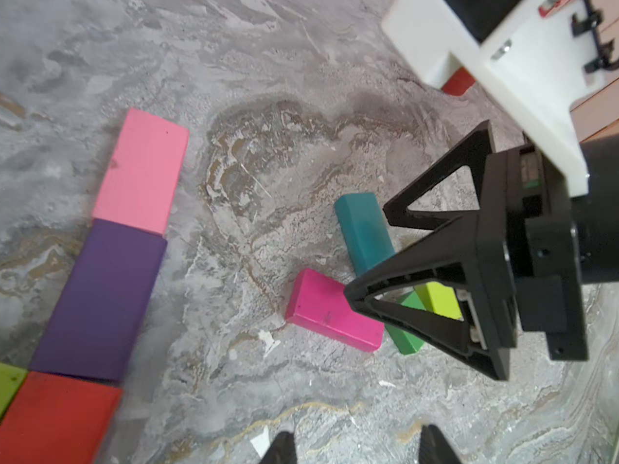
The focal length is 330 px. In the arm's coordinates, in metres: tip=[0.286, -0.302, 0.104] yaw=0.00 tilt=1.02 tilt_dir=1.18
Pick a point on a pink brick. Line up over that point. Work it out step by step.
Pink brick: pixel (319, 310)
Spot straight below the gripper: (264, 431)
Gap right in the picture ~ 0.019 m
Gap up in the picture ~ 0.056 m
Picture right, in the arm's axes = (cos(yaw), sin(yaw)) = (cos(0.00), sin(0.00)) = (1.000, 0.000)
Picture up, in the arm's axes = (-sin(yaw), cos(yaw)) = (0.000, 1.000)
Move = gap right * picture right + gap up * picture up = 0.019 * (1.000, 0.000) + 0.056 * (0.000, 1.000) = (0.019, 0.056) m
Goal = tip + move = (0.286, -0.302) + (0.019, 0.056) = (0.305, -0.246) m
Distance to move = sqrt(0.019**2 + 0.056**2) = 0.059 m
Lined up before the move (within 0.02 m)? 0.059 >= 0.02, so no
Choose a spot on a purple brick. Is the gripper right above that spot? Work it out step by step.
Purple brick: pixel (86, 344)
Spot straight below the gripper: (264, 431)
Gap right in the picture ~ -0.079 m
Gap up in the picture ~ 0.030 m
Picture right, in the arm's axes = (cos(yaw), sin(yaw)) = (cos(0.00), sin(0.00)) = (1.000, 0.000)
Picture up, in the arm's axes = (-sin(yaw), cos(yaw)) = (0.000, 1.000)
Move = gap right * picture right + gap up * picture up = -0.079 * (1.000, 0.000) + 0.030 * (0.000, 1.000) = (-0.079, 0.030) m
Goal = tip + move = (0.286, -0.302) + (-0.079, 0.030) = (0.207, -0.272) m
Distance to move = sqrt((-0.079)**2 + 0.030**2) = 0.085 m
Lined up (within 0.02 m)? 0.085 >= 0.02, so no
